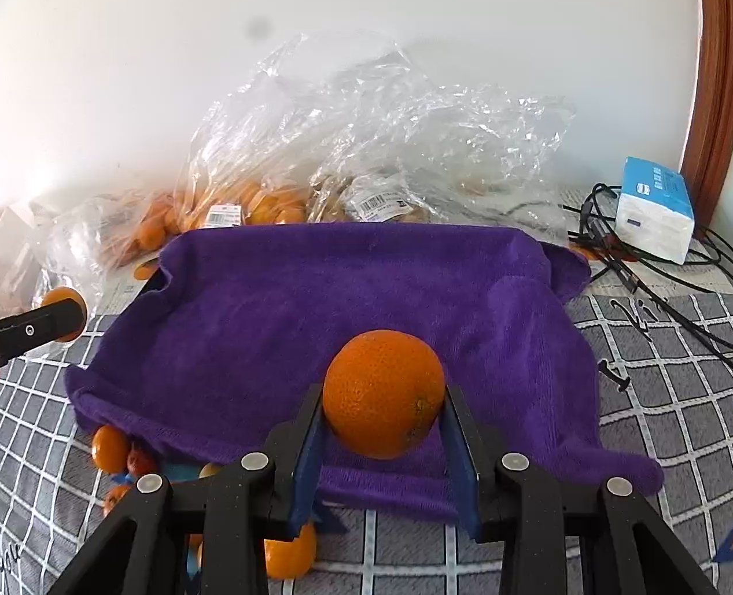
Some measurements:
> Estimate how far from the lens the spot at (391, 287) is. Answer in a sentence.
The spot at (391, 287) is at a depth of 28.6 centimetres.
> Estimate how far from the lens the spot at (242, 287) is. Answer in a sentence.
The spot at (242, 287) is at a depth of 31.1 centimetres.
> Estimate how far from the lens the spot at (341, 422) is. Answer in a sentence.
The spot at (341, 422) is at a depth of 9.9 centimetres.
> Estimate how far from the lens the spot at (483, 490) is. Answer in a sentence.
The spot at (483, 490) is at a depth of 6.8 centimetres.
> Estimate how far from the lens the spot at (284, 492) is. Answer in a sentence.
The spot at (284, 492) is at a depth of 6.9 centimetres.
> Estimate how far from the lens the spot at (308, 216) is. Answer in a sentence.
The spot at (308, 216) is at a depth of 36.6 centimetres.
